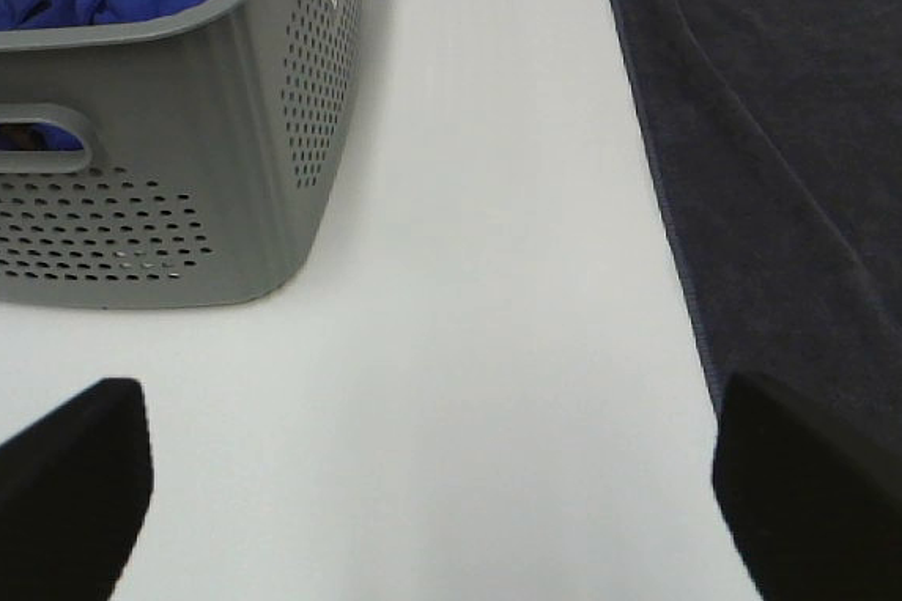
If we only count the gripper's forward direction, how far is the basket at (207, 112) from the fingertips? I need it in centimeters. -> roughly 20.2 cm
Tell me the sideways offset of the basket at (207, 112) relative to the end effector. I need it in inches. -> left by 3.4 in
